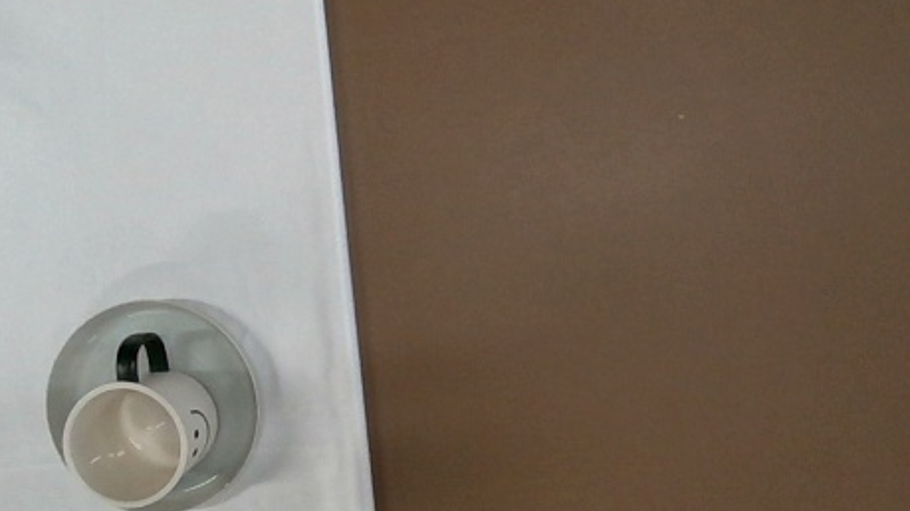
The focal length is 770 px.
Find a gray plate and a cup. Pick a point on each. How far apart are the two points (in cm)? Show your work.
Gray plate: pixel (205, 353), depth ≈ 65.2 cm
Cup: pixel (137, 432), depth ≈ 66.2 cm
Gap in the image plane ≈ 9.3 cm
Depth gap = 66.2 - 65.2 = 1.0 cm
Straight-line distance = √(gap in the image plane² + depth gap²) = √(9.3² + 1.0²) = 9.4 cm
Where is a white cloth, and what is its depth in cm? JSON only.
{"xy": [108, 58], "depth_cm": 64.6}
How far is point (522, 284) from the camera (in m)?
0.64
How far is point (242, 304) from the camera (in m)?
0.65
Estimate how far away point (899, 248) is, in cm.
62.1
